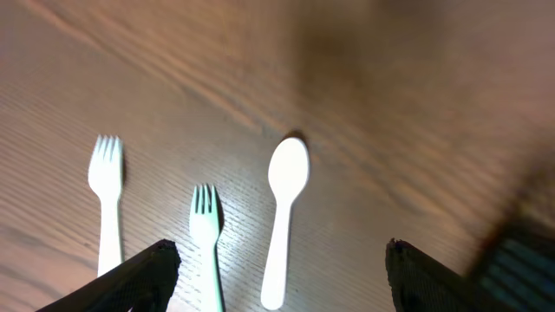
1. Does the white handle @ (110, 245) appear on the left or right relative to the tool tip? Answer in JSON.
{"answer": "left"}
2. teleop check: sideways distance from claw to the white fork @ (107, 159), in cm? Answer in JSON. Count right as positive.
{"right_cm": -15.0}
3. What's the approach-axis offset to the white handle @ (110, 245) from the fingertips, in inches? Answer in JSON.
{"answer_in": 4.9}
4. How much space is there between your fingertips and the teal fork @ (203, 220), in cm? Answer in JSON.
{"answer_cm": 16.5}
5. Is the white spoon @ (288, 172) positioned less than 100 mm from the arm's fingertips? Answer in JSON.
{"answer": false}
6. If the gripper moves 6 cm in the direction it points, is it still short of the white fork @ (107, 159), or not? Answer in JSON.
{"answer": true}
